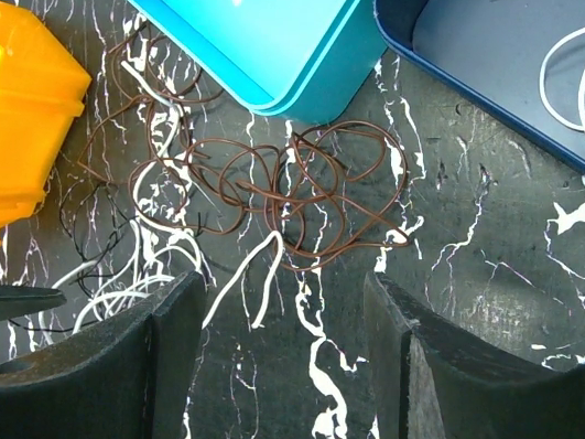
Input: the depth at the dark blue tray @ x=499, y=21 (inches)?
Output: 8.7 inches
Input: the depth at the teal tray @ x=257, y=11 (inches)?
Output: 11.5 inches
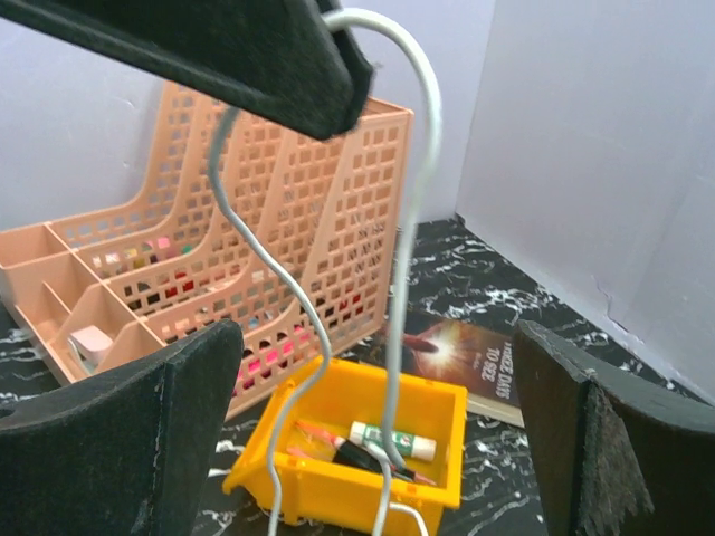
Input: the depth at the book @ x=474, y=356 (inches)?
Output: 22.5 inches
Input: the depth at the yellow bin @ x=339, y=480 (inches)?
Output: 13.7 inches
